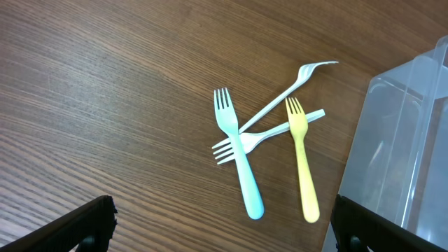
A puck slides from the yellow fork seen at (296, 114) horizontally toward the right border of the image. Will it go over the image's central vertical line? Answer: no
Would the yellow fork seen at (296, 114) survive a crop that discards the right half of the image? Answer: no
